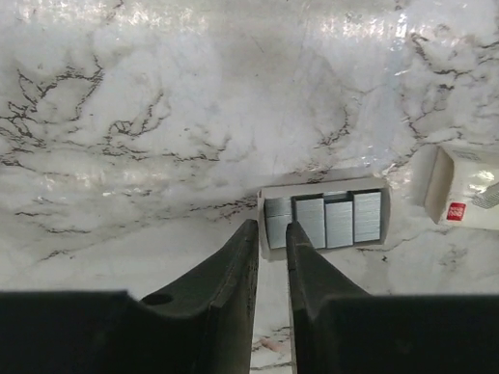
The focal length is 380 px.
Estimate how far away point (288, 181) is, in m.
0.171
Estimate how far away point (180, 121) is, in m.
0.156
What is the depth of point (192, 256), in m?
0.175
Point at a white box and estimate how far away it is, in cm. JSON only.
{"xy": [477, 189], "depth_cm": 16.7}
